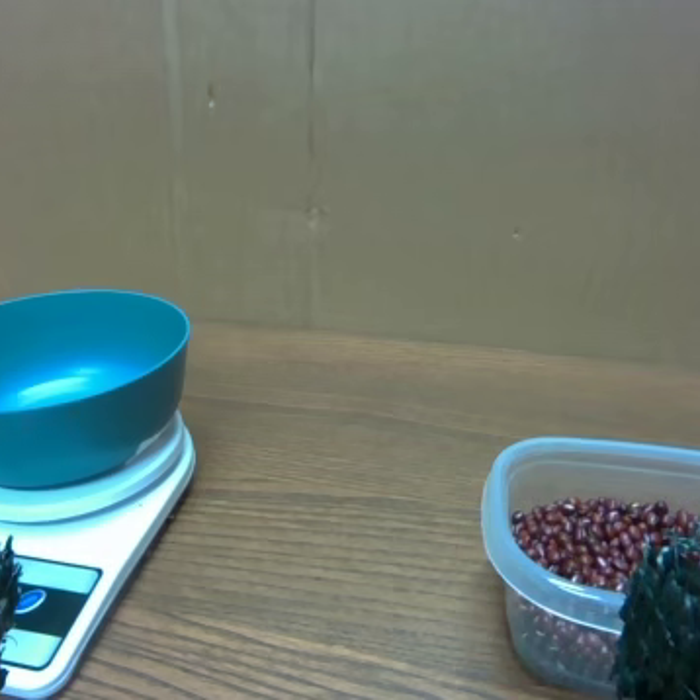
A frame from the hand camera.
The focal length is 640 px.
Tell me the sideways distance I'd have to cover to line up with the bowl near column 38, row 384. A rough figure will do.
left by 203 mm
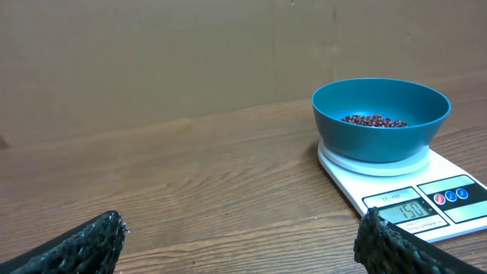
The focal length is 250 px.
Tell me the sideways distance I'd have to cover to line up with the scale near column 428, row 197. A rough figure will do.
right by 214 mm
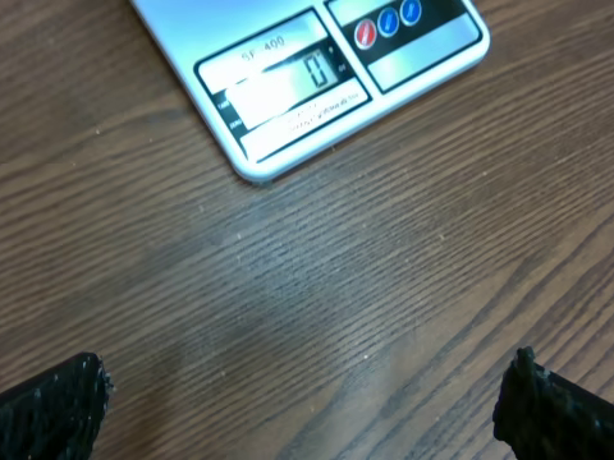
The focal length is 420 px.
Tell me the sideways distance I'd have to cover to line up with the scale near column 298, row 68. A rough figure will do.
left by 5 mm
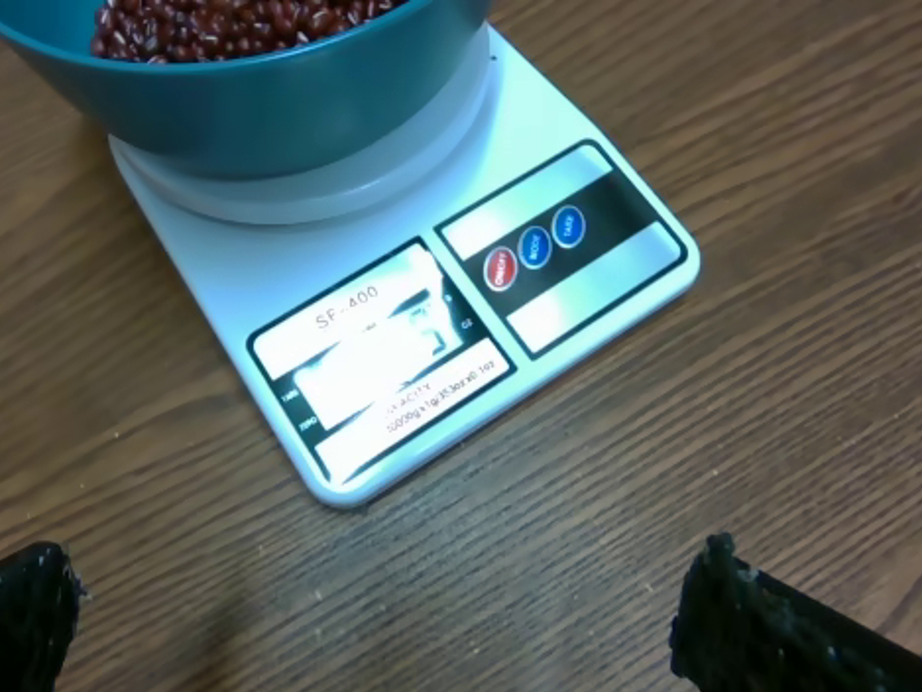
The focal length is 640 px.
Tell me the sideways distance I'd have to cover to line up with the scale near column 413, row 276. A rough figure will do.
right by 9 mm
